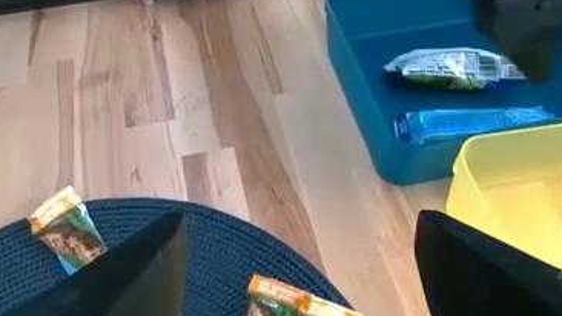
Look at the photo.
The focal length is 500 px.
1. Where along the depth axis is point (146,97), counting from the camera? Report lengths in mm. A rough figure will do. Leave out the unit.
444
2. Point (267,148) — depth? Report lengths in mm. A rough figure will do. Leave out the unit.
416
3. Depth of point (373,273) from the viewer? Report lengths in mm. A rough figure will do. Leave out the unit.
358
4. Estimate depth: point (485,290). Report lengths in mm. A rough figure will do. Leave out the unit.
80
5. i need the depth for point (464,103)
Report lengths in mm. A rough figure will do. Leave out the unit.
445
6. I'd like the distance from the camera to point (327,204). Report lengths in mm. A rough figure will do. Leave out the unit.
388
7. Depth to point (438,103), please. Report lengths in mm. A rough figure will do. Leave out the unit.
444
